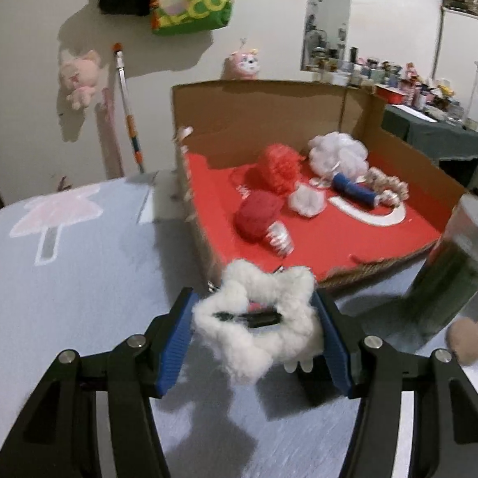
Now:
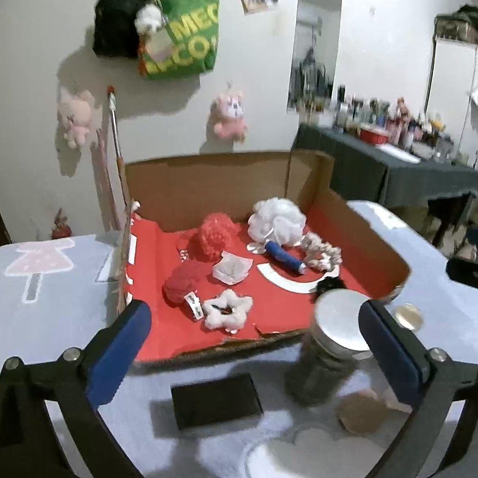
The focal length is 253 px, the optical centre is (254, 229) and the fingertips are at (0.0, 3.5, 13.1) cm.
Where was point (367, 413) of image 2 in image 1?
[473, 340]
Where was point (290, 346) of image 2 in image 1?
[389, 278]
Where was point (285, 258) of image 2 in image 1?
[356, 191]
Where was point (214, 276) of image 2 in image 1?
[290, 208]
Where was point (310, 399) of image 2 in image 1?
[431, 328]
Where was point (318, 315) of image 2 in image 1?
[472, 215]
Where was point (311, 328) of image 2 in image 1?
[450, 238]
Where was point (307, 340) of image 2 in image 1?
[442, 252]
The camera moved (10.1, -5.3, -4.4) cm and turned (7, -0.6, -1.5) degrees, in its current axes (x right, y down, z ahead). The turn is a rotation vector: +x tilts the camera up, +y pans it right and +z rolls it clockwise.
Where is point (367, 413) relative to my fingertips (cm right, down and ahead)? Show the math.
Same point in image 1: (473, 340)
Lens distortion: too large to triangulate
Depth by eye ≈ 19.1 cm
Right of the camera ≈ 11.7 cm
Down from the camera ≈ 19.2 cm
From the fingertips = (right, down, depth) − fingertips = (11.7, 19.2, 19.1) − (0.0, 3.5, 13.1) = (11.7, 15.7, 6.0) cm
Is that point where the fingertips would close? no
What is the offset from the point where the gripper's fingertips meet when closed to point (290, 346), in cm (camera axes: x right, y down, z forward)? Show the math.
Same point in image 1: (389, 278)
Lens distortion: too large to triangulate
Depth by eye ≈ 27.1 cm
Right of the camera ≈ 4.2 cm
Down from the camera ≈ 13.7 cm
From the fingertips = (right, down, depth) − fingertips = (4.2, 13.7, 27.1) − (0.0, 3.5, 13.1) = (4.2, 10.2, 14.0) cm
Is that point where the fingertips would close? no
